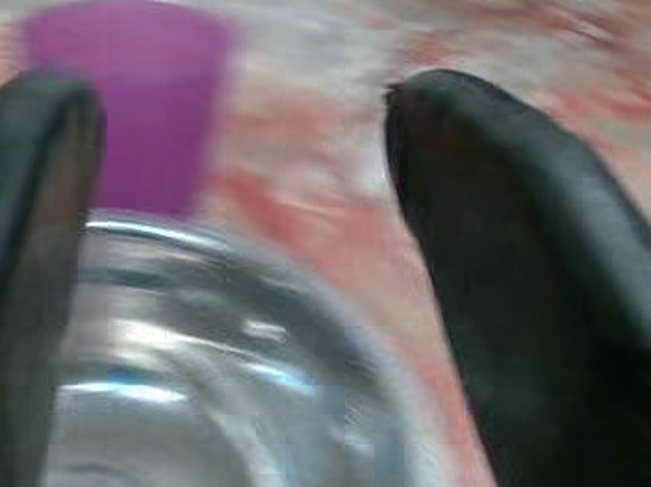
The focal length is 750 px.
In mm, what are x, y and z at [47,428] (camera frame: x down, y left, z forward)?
(19, 28, 75)

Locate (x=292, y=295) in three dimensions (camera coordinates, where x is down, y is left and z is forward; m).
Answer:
(0.013, 0.009, 0.200)

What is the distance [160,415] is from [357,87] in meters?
0.28

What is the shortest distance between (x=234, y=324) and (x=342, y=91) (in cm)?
25.6

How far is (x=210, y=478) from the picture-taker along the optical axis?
19.8cm

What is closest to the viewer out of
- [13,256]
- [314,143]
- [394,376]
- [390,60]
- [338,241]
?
[13,256]

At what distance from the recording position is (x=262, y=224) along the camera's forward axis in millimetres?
302

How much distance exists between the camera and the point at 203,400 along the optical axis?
8.05 inches

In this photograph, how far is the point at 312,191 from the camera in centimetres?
33.0

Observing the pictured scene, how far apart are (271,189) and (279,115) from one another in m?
0.08

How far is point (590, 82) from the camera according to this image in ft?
1.68

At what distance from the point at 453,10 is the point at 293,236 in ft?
1.28

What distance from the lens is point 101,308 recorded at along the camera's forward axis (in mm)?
203

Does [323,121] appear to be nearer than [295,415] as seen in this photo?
No

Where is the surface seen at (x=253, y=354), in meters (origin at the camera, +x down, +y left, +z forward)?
(0.029, 0.020, 0.204)

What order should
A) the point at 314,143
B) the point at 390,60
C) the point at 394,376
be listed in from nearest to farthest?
1. the point at 394,376
2. the point at 314,143
3. the point at 390,60

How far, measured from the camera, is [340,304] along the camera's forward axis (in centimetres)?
19.6

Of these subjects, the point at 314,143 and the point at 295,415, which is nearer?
the point at 295,415

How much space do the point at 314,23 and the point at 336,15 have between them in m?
0.03

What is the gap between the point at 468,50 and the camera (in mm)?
530

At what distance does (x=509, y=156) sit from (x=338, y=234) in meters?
0.23

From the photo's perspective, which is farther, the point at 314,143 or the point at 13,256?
the point at 314,143

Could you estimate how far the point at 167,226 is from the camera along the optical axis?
0.20 m
